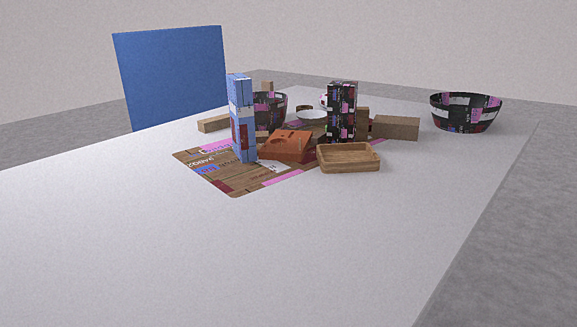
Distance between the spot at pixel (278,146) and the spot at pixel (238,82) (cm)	23.2 centimeters
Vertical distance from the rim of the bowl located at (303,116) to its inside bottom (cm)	2.6 centimeters
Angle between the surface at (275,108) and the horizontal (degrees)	84°
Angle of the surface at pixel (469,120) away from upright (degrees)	18°
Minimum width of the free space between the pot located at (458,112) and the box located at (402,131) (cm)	7.2 centimeters
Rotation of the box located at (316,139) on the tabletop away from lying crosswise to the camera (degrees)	57°
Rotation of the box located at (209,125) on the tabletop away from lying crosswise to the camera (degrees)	42°
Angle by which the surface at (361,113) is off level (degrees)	88°
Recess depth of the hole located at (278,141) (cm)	1.4 centimeters
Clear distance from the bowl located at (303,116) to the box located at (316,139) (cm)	12.5 centimeters
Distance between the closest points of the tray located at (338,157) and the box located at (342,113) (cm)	1.2 centimeters
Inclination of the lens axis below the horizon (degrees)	24°
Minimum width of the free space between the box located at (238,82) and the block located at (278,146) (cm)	0.7 centimeters
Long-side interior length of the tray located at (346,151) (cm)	14.2 centimeters
